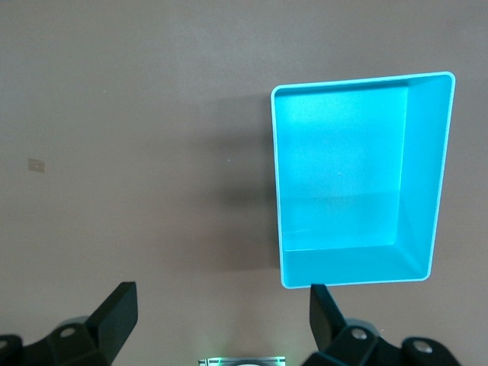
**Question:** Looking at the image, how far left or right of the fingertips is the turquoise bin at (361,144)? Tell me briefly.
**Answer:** Estimate: 8.4 in right.

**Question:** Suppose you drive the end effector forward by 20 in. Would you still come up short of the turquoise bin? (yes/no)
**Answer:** No.

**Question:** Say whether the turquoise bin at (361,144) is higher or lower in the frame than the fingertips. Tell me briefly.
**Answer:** The turquoise bin at (361,144) is higher in the frame.

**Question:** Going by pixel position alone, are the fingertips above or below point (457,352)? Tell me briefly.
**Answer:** In the shot, the fingertips are above point (457,352).

